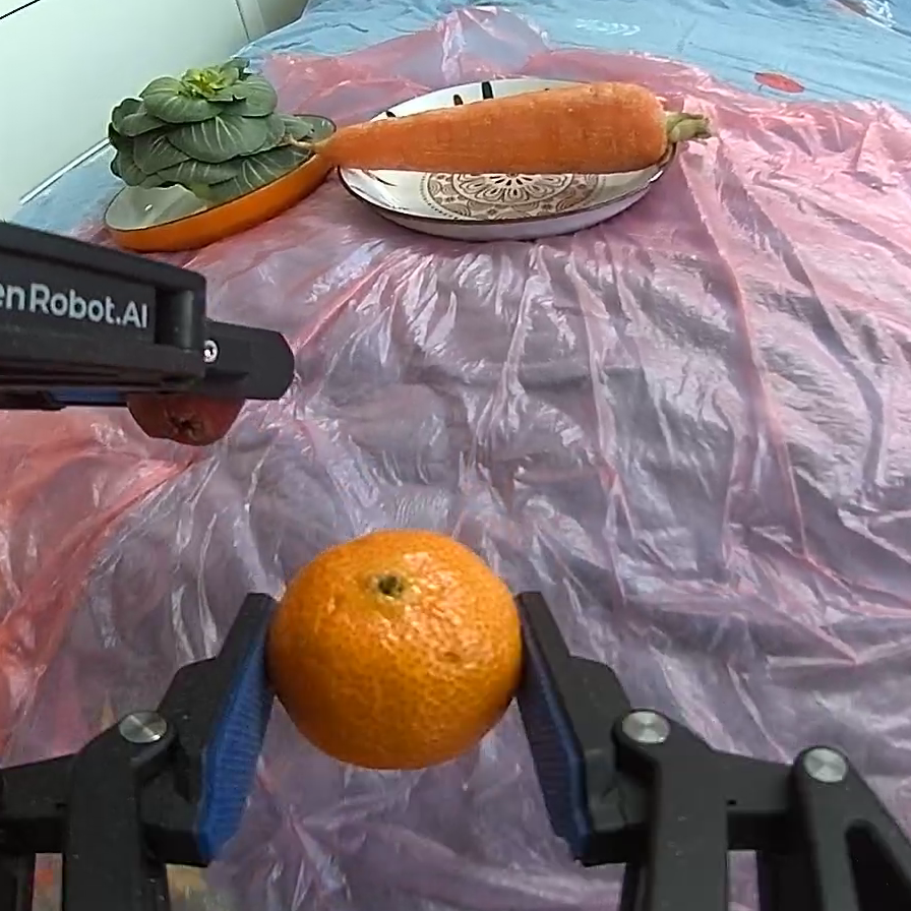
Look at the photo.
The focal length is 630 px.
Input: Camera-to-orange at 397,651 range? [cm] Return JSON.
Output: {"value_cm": 9.3}
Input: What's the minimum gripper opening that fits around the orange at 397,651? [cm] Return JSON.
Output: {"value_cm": 4.3}
